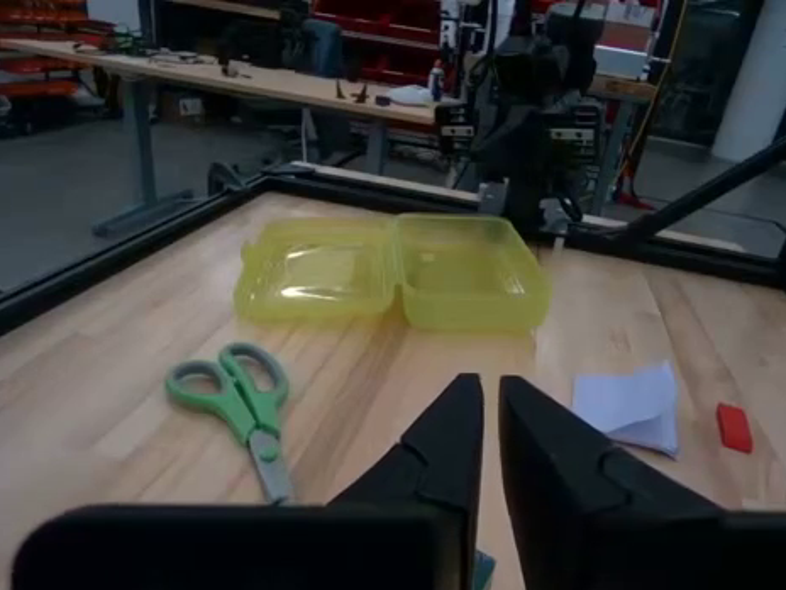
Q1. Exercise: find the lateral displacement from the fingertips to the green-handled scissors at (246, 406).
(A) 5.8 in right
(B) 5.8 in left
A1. B

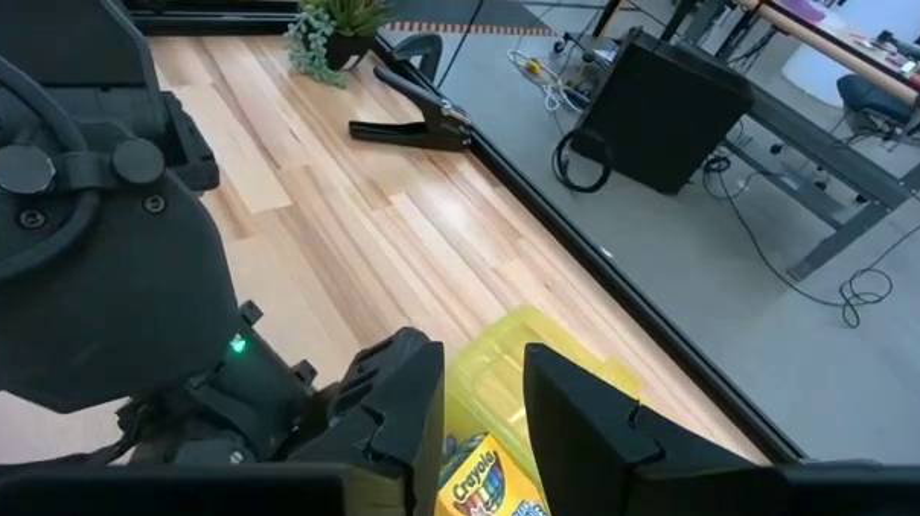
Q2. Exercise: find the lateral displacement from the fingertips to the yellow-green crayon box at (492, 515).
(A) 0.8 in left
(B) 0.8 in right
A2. B

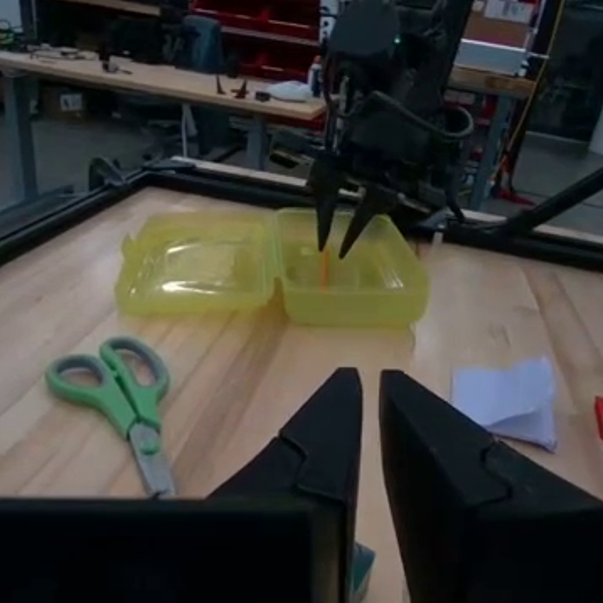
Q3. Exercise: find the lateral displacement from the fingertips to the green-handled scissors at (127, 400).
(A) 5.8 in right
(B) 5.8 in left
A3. B

